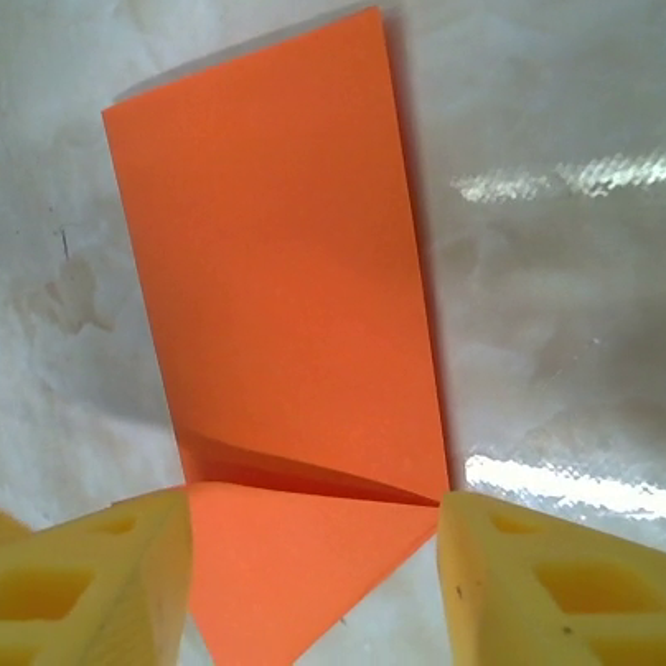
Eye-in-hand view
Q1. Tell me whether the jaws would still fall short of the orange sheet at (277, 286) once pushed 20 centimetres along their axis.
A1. no

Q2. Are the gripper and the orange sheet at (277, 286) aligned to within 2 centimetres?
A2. yes

